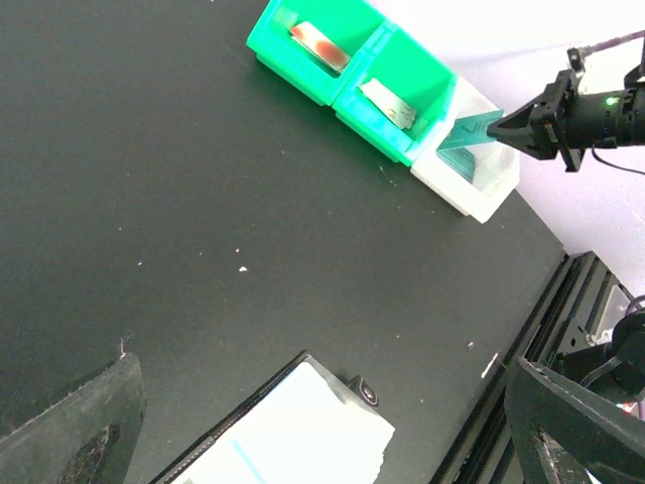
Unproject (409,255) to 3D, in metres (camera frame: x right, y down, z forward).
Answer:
(0.097, 0.012, 0.438)

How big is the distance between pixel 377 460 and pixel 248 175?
0.885 feet

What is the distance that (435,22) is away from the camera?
0.686 m

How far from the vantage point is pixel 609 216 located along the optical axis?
0.633 metres

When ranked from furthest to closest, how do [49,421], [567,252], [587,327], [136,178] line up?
[567,252] → [587,327] → [136,178] → [49,421]

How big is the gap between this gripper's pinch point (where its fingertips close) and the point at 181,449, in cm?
20.0

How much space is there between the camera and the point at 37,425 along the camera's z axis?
6.1 cm

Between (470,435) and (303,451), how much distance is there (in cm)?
17.6

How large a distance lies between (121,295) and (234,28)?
37.9cm

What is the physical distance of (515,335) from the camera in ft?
1.511

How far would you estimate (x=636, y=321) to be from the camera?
38.0 cm

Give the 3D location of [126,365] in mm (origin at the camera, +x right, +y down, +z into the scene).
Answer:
(-44, 27, 87)

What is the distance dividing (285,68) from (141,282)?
0.980ft

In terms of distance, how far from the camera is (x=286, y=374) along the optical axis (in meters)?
0.298

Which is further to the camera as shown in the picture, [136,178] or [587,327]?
[587,327]

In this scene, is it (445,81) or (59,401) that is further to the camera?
(445,81)

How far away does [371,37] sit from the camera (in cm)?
48.1

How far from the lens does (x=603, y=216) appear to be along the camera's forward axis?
2.092ft

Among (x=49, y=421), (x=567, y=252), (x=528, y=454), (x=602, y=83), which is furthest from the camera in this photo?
(x=567, y=252)

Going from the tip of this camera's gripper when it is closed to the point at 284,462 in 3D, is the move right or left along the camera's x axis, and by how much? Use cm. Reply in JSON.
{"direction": "left", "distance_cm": 2.6}

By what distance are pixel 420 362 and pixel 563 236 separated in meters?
0.471

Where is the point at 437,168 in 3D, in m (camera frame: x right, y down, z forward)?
(0.141, -0.093, 0.483)

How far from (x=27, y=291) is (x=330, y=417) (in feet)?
0.724

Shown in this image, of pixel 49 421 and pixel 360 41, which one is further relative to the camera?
pixel 360 41

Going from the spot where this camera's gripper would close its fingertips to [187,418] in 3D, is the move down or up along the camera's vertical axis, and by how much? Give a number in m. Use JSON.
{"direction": "down", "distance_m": 0.081}

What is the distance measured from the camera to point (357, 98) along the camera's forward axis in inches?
18.12

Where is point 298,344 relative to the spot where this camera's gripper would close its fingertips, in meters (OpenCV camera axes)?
(-0.020, 0.048, 0.225)
